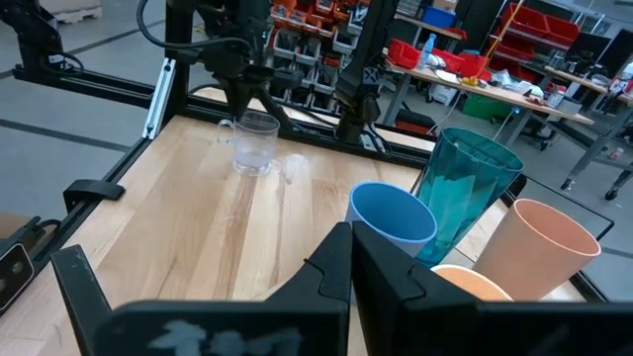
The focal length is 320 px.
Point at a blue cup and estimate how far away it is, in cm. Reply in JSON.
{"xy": [383, 207], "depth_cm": 32.1}
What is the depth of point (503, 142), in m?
3.020
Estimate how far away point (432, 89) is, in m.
4.382
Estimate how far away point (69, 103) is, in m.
2.089
